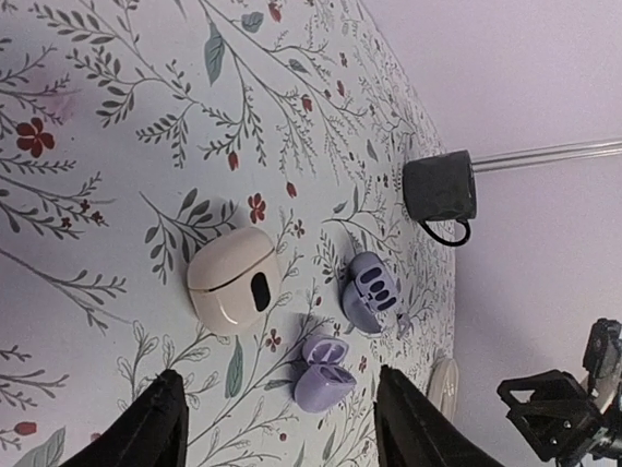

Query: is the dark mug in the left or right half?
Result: right
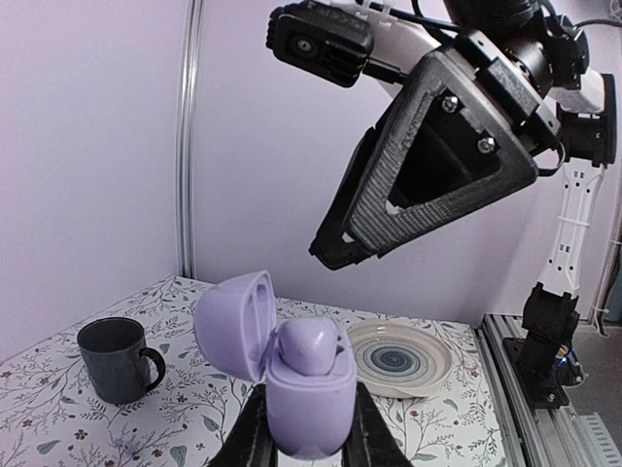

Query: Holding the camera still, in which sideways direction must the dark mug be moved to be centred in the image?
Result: right
